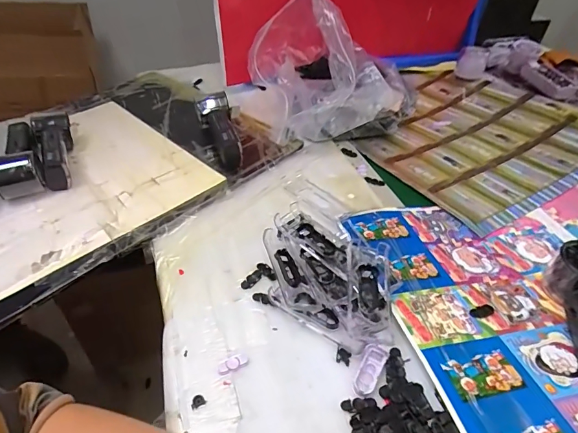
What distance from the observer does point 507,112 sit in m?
0.790

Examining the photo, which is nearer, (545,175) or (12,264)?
(12,264)

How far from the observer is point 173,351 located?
1.212 feet

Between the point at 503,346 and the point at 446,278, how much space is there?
9.0 centimetres

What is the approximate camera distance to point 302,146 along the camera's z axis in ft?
2.115

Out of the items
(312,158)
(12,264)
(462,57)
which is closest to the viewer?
(12,264)

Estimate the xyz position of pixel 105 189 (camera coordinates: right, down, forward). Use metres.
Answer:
(-0.262, -0.039, 0.537)

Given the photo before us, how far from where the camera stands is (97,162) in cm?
58.5

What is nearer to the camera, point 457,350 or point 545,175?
point 457,350

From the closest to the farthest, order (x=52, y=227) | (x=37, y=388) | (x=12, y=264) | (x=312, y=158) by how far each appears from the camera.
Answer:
(x=37, y=388) → (x=12, y=264) → (x=52, y=227) → (x=312, y=158)

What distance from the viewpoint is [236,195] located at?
54.6 centimetres

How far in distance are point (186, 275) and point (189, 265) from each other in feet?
0.048

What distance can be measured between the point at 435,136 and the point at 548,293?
35.9 cm

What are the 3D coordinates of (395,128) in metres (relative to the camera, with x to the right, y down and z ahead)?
(0.201, -0.167, 0.767)

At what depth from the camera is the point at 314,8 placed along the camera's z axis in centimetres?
63.5

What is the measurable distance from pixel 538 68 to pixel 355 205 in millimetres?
628

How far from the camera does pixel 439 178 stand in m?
0.631

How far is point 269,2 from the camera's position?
87.2 centimetres

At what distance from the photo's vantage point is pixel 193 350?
37.2 cm

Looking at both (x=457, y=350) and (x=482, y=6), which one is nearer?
(x=457, y=350)

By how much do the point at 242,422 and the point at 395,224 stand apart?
0.310 meters

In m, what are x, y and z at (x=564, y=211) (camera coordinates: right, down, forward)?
(0.384, -0.008, 0.587)

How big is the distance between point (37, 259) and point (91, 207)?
3.79 inches
